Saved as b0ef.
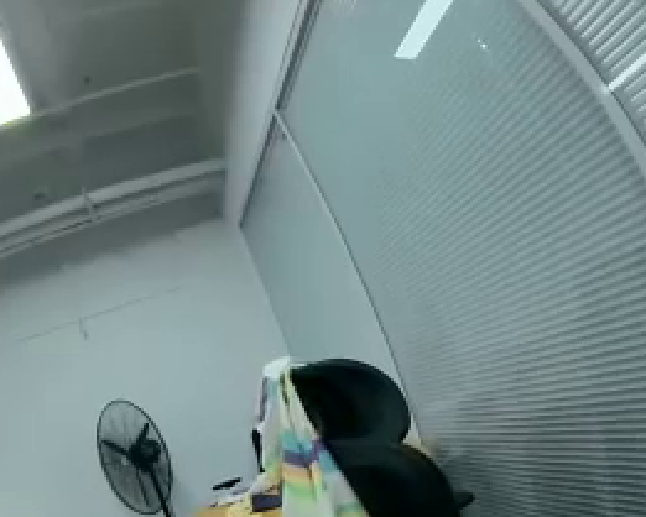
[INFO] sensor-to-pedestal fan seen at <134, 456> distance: 1.8 m
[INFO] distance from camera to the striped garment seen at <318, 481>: 0.5 m
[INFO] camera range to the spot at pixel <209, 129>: 2.8 m
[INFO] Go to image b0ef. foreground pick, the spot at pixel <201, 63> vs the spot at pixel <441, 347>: the spot at pixel <441, 347>
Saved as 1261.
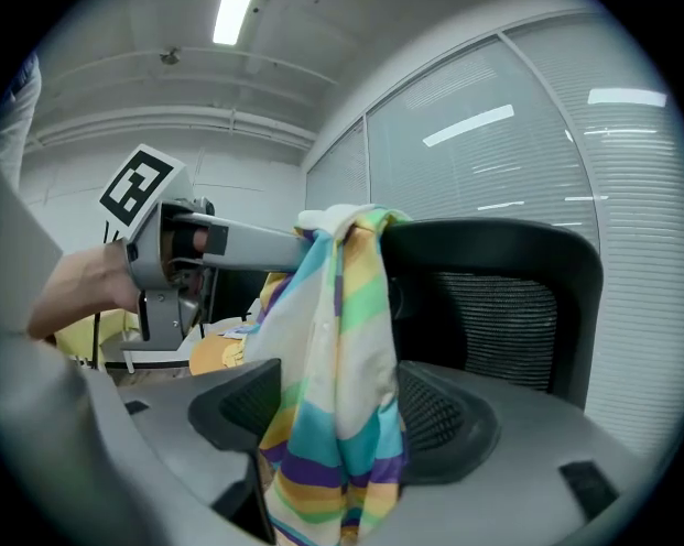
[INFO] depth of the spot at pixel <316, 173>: 1.7 m
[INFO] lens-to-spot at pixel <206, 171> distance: 1.5 m
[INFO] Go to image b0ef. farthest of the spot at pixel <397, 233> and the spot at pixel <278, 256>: the spot at pixel <278, 256>
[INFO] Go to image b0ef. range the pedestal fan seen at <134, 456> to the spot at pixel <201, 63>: 2.7 m
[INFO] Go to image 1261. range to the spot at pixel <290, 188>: 2.0 m
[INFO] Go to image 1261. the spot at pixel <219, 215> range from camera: 1.6 m
